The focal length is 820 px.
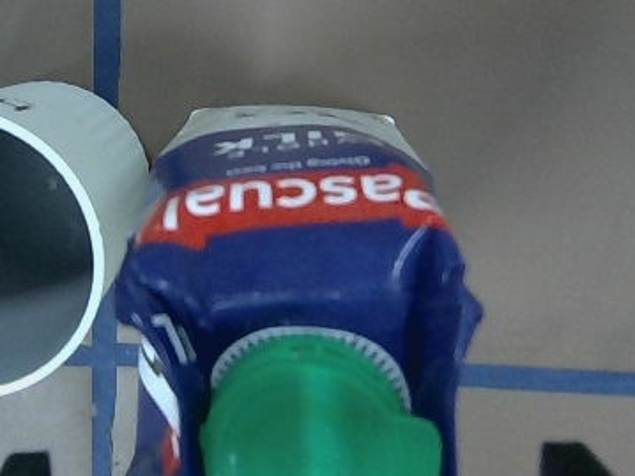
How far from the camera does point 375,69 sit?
295 mm

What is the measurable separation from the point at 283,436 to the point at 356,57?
19.8 cm

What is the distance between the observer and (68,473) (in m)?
0.340

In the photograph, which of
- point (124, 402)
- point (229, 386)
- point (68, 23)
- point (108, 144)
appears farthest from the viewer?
point (124, 402)

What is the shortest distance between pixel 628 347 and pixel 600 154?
0.077 metres

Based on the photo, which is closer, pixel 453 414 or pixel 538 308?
pixel 453 414

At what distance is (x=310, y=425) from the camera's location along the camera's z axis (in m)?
0.120

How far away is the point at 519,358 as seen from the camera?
329mm

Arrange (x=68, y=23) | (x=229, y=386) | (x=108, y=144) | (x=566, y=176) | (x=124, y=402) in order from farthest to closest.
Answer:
(x=124, y=402)
(x=566, y=176)
(x=68, y=23)
(x=108, y=144)
(x=229, y=386)

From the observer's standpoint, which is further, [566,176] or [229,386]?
[566,176]

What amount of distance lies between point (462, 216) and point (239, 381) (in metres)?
0.204

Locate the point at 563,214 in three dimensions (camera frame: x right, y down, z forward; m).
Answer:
(0.090, -0.009, 0.313)

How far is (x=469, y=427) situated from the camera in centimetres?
33.7

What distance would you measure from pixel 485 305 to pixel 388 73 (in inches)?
3.80

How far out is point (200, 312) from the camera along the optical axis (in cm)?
12.6

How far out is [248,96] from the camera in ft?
0.972

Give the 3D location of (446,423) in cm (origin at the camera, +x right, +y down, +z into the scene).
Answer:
(1.9, 2.7, 12.6)

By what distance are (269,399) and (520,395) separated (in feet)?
0.765

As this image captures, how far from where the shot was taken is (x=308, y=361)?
120mm

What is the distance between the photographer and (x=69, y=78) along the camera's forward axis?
11.52 inches

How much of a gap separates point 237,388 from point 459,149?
7.95 inches

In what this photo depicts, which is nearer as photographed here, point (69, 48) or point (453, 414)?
point (453, 414)

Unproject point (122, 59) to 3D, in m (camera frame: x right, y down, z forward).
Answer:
(-0.071, -0.065, 0.291)
